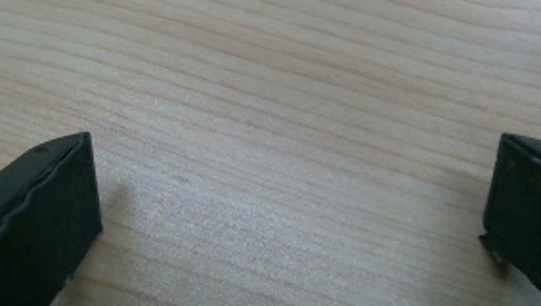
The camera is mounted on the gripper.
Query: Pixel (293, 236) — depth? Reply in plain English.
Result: The estimated depth of pixel (293, 236) from the camera is 9.7cm.
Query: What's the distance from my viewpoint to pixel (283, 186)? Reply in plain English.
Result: The camera is separated from pixel (283, 186) by 10.2cm.
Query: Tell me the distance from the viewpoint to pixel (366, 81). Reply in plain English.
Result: The distance from the camera to pixel (366, 81) is 11.4cm.
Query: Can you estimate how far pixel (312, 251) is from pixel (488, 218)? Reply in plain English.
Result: Measured point to point, pixel (488, 218) and pixel (312, 251) are 3.9cm apart.
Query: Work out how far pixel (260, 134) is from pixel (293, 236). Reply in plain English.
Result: Taking depth into account, pixel (260, 134) and pixel (293, 236) are 2.7cm apart.
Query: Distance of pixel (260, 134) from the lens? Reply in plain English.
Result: Measured from the camera, pixel (260, 134) is 10.6cm away.
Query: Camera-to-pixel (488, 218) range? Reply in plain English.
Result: Looking through the camera, pixel (488, 218) is about 9.5cm away.
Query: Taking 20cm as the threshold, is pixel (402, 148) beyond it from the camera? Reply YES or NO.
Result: NO
